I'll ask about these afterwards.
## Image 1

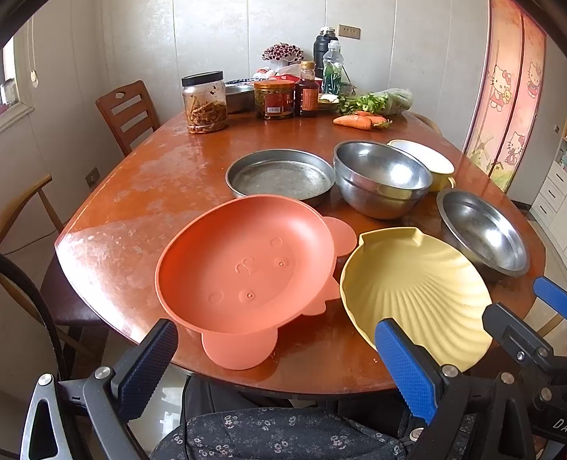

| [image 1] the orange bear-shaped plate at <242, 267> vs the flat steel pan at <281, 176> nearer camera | orange bear-shaped plate |
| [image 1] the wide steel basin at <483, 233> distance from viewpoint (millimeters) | 243 |
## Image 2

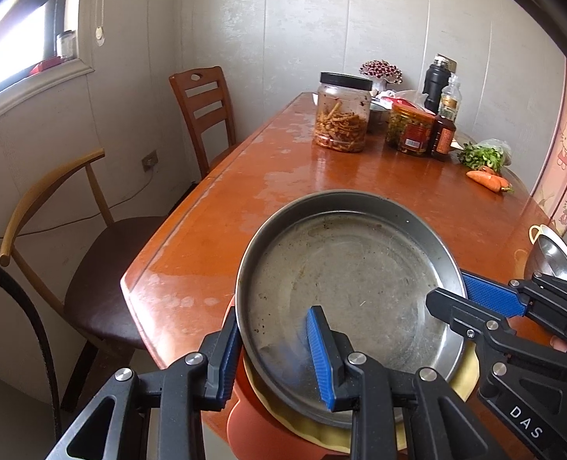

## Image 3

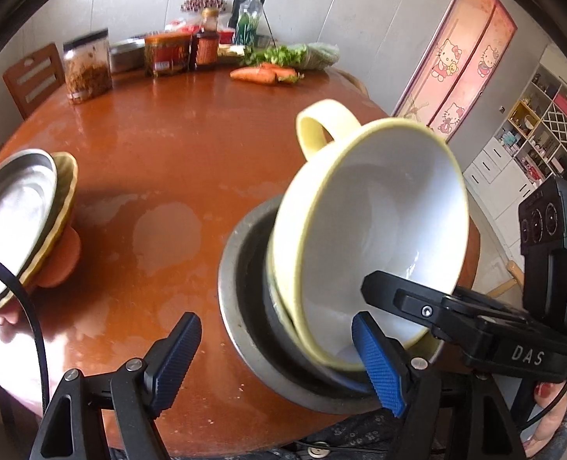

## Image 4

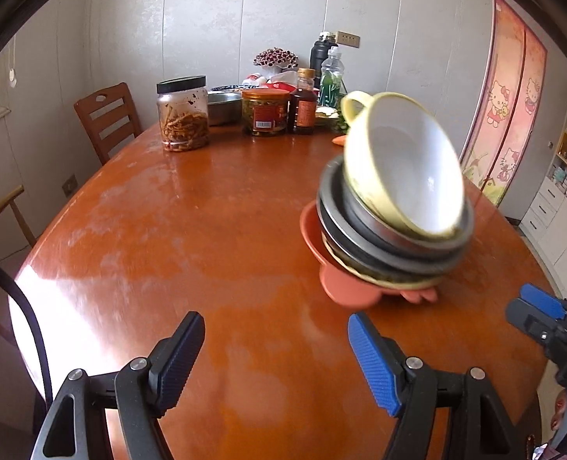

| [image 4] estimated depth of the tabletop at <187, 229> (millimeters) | 238 |
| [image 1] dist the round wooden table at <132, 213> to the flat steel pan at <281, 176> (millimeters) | 210 |
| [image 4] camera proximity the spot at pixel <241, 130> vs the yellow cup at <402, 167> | yellow cup at <402, 167> |
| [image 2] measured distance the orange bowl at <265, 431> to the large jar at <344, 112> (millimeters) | 409 |
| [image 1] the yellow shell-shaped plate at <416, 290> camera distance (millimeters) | 182 |
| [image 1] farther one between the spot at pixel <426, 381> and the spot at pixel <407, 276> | spot at pixel <407, 276> |
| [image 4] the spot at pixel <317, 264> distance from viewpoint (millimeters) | 214 |
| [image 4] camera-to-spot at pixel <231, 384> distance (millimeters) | 128 |
